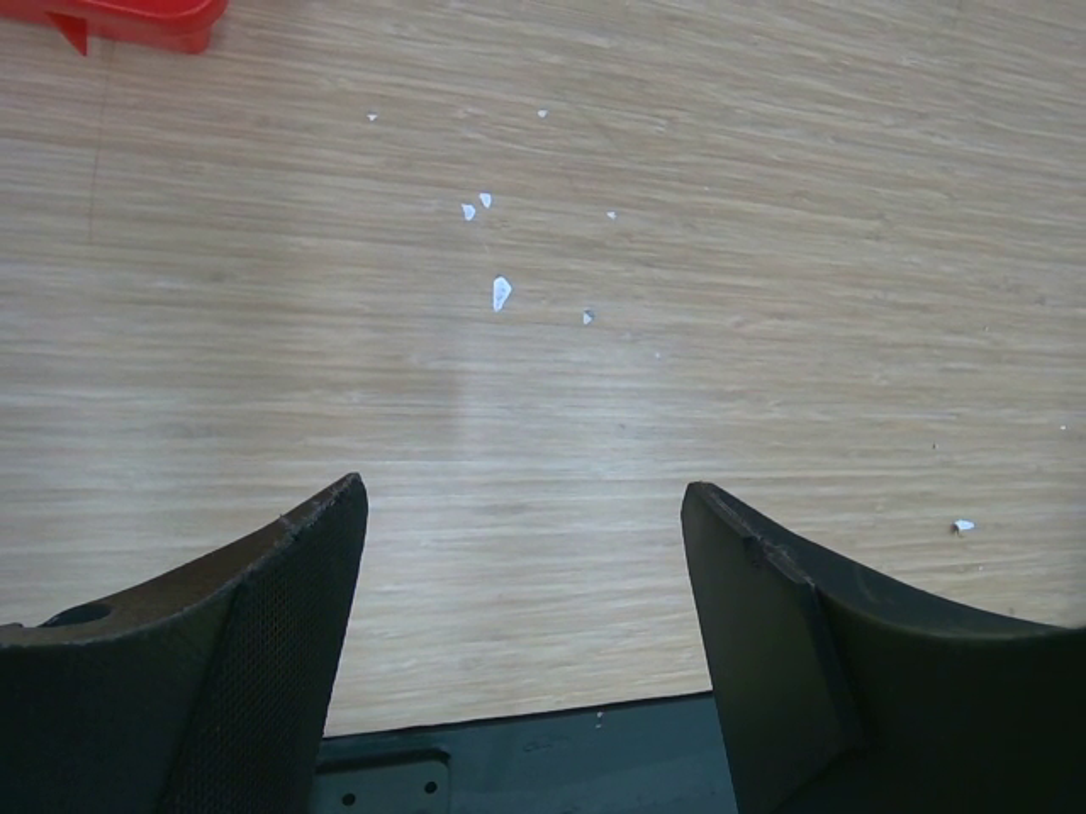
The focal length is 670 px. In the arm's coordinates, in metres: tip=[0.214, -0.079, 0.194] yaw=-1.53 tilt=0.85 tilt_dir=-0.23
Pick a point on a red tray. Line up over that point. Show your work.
Red tray: pixel (160, 24)
Where the gripper would land: (423, 422)
Offset right in the picture ≈ -0.093 m
Offset up in the picture ≈ 0.136 m
Picture right, in the arm's axes = (cos(yaw), sin(yaw)) = (cos(-1.53), sin(-1.53)) = (0.041, -0.999)
Picture up, in the arm's axes = (-sin(yaw), cos(yaw)) = (0.999, 0.041)
Move = offset right * picture right + offset up * picture up = -0.093 * (0.041, -0.999) + 0.136 * (0.999, 0.041) = (0.132, 0.098) m
Goal = tip + move = (0.214, -0.079) + (0.132, 0.098) = (0.346, 0.019) m
Distance to move = sqrt(0.132^2 + 0.098^2) = 0.164 m
Lined up before moving (within 0.02 m)? 0.164 >= 0.02, so no
